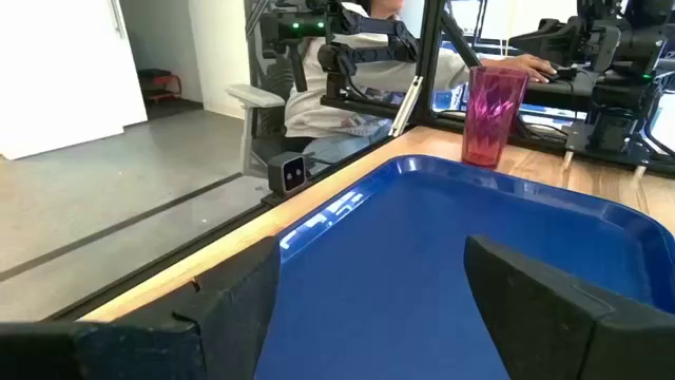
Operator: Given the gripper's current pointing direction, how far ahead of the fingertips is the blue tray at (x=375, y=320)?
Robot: 0.14 m more.
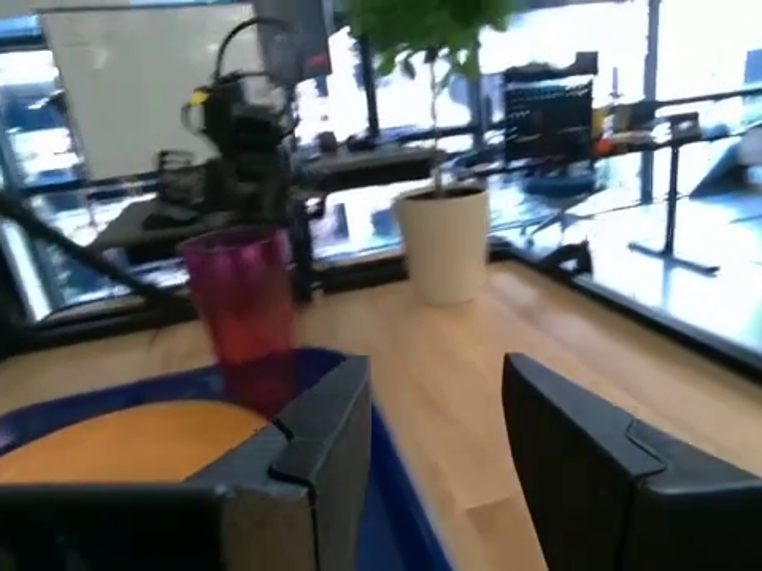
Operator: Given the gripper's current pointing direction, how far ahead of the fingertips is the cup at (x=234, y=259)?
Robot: 0.30 m more.
